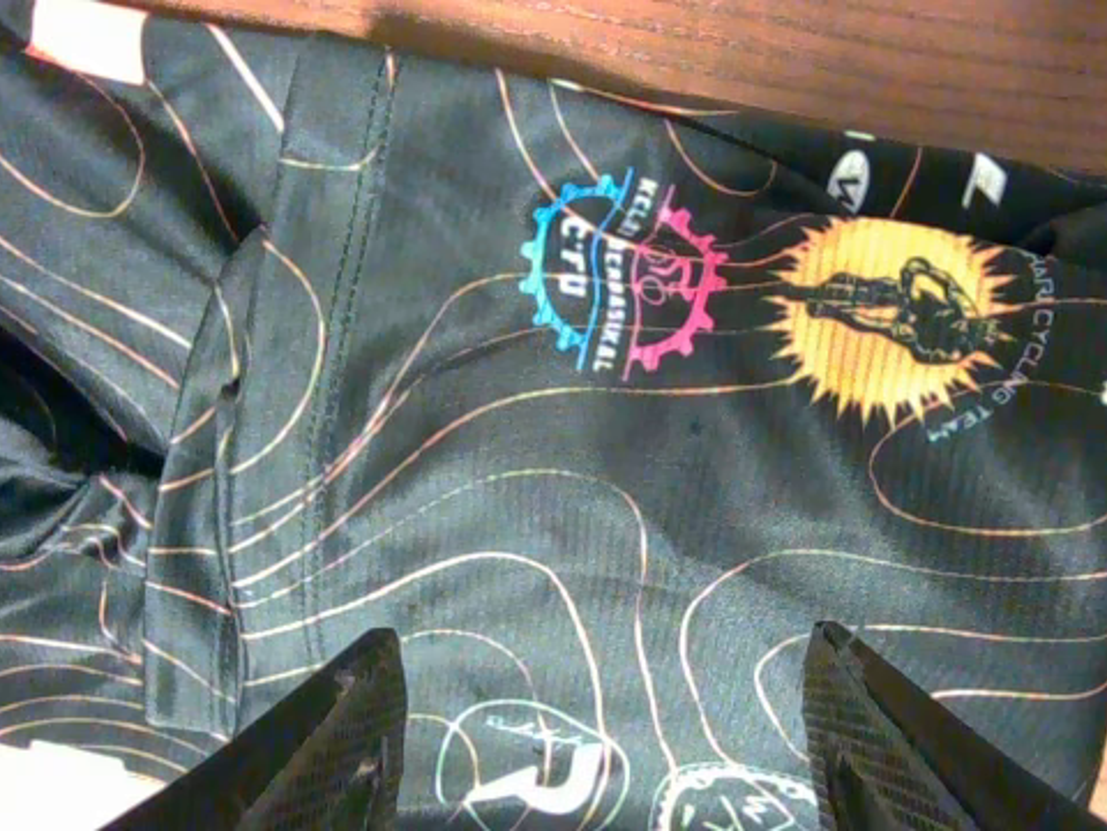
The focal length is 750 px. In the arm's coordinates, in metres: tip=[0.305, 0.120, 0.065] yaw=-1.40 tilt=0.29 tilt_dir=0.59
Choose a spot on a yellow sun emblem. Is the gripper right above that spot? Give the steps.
Yellow sun emblem: pixel (886, 292)
Where the gripper would land: (631, 553)
Gap right in the image ≈ 0.042 m
Gap up in the image ≈ 0.050 m
Image right, in the arm's axes = (cos(yaw), sin(yaw)) = (cos(-1.40), sin(-1.40)) = (0.170, -0.985)
Image up, in the arm's axes = (-sin(yaw), cos(yaw)) = (0.985, 0.170)
Move = gap right × image right + gap up × image up = 0.042 × (0.170, -0.985) + 0.050 × (0.985, 0.170) = (0.056, -0.033) m
Goal = tip + move = (0.305, 0.120) + (0.056, -0.033) = (0.361, 0.087) m
Length of the move = √(0.056² + (-0.033)²) = 0.065 m
Lined up (within 0.02 m)? 0.065 ≥ 0.02, so no
